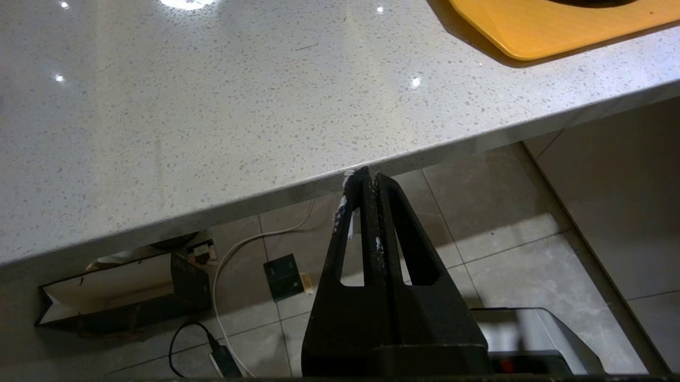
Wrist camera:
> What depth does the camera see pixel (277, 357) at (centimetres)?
101.5 centimetres
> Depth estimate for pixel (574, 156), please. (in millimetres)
1014 millimetres
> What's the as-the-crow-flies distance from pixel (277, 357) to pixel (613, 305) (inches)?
40.1 inches
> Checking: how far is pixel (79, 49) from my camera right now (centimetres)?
36.5 centimetres
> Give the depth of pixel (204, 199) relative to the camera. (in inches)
11.3 inches
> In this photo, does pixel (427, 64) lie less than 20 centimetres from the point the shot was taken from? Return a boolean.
false
